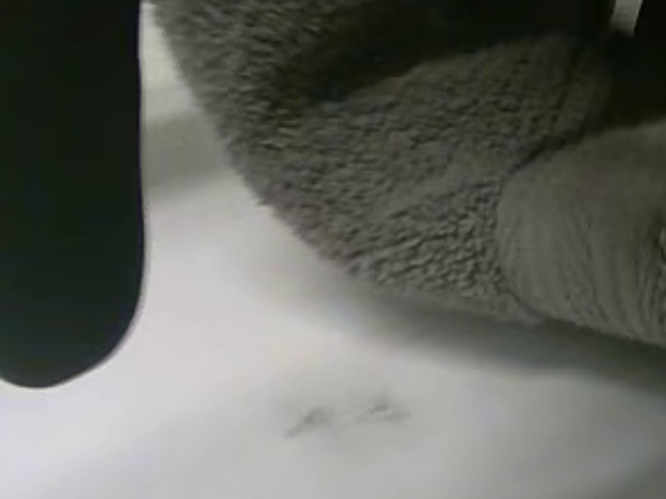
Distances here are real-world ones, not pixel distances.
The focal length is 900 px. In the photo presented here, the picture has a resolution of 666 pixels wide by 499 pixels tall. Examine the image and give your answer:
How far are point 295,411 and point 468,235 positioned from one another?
0.054 m

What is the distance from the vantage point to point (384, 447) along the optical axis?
18.1 centimetres

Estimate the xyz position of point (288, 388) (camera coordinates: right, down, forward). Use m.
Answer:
(-0.009, 0.031, 0.201)

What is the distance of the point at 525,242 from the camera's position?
17.1 cm

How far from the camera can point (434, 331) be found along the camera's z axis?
20.4 cm

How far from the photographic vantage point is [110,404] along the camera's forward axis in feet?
0.685

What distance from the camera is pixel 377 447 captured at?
18.1 cm

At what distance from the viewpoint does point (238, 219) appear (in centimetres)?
26.1

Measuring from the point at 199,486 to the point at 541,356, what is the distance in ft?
0.247

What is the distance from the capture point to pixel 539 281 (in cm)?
17.2

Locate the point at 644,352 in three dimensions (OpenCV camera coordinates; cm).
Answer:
(6.6, 2.2, 18.4)

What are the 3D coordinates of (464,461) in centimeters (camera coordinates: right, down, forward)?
(2.6, 4.1, 17.3)

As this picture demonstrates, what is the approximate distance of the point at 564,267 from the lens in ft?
0.548

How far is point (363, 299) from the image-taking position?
0.722 ft

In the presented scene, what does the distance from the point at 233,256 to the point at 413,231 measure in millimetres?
77
